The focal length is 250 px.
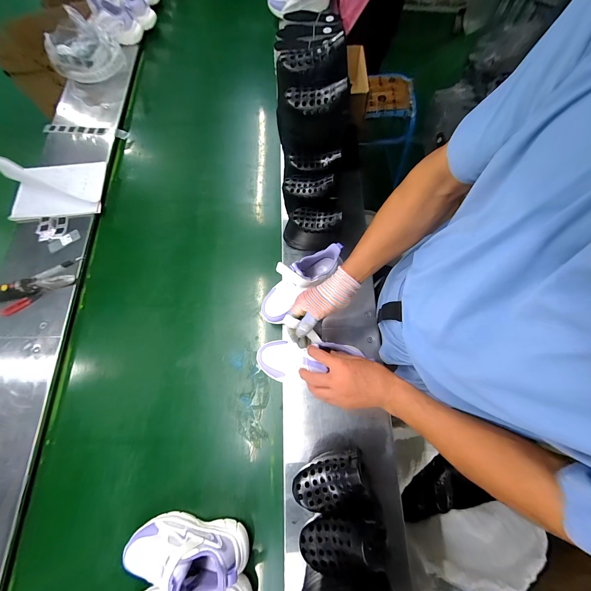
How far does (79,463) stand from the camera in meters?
0.570

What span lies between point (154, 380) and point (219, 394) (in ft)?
0.558

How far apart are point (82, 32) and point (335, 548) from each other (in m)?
1.575

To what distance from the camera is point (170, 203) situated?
76.9 centimetres

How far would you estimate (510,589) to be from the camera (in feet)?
2.344

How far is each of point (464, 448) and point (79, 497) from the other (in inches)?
30.65

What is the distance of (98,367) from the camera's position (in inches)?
24.52

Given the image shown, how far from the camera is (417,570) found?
788mm

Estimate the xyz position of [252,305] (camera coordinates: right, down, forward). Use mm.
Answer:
(-117, 26, 673)

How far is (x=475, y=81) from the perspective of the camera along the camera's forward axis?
4.925 feet

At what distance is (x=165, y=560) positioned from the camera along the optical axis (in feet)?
1.457

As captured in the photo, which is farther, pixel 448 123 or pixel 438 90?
pixel 438 90

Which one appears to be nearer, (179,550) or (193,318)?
(179,550)

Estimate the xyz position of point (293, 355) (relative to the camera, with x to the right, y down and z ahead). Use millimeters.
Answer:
(-5, 128, 537)

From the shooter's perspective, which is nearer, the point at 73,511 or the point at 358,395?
the point at 358,395

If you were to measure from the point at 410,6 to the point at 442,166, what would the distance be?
2.464 metres

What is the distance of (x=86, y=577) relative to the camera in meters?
0.512

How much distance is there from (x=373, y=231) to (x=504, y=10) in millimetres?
2081

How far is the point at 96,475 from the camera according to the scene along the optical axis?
0.564 meters

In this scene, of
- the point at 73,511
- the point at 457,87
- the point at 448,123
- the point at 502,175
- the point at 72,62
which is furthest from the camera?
the point at 457,87

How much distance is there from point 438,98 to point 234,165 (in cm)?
155.6

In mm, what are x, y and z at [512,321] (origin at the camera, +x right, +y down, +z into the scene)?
(191, 23, 219)

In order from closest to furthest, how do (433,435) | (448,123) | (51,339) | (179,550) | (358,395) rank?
(433,435), (358,395), (179,550), (51,339), (448,123)
